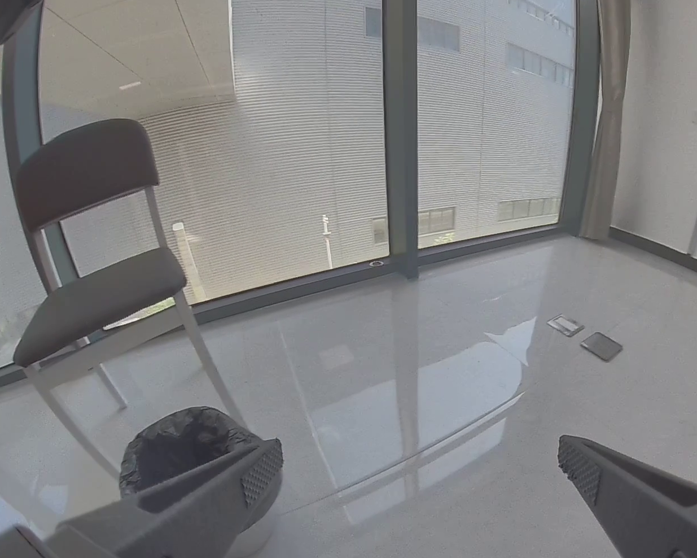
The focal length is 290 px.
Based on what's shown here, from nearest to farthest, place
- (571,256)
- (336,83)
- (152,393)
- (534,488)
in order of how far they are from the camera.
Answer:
(534,488) → (152,393) → (336,83) → (571,256)

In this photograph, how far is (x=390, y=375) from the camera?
2.776ft

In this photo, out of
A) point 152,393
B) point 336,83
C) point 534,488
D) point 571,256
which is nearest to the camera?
point 534,488

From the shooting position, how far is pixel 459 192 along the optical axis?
1.514 meters

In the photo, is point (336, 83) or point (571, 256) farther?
point (571, 256)

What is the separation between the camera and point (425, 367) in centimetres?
84.8

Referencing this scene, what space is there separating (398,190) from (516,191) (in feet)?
3.064

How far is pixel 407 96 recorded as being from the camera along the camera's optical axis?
42.23 inches

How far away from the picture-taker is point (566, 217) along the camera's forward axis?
6.039 feet

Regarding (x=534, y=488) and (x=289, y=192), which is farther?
(x=289, y=192)

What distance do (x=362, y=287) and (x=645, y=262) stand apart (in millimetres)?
1883

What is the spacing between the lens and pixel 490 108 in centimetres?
136.8

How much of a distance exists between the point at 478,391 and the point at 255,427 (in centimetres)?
62.4

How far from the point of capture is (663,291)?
987 mm

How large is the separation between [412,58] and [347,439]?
135.2 centimetres

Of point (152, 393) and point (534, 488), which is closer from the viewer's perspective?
point (534, 488)

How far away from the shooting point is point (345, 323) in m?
1.124

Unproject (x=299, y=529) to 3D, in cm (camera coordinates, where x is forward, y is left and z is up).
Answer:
(47.7, 12.5, -49.3)

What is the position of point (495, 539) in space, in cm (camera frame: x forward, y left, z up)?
(38.0, -25.2, -49.5)

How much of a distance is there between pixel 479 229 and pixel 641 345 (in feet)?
3.714

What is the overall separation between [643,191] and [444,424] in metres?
2.248

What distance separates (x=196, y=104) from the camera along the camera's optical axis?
3.271 feet

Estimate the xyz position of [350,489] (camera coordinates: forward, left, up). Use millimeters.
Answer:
(544, 14, -449)
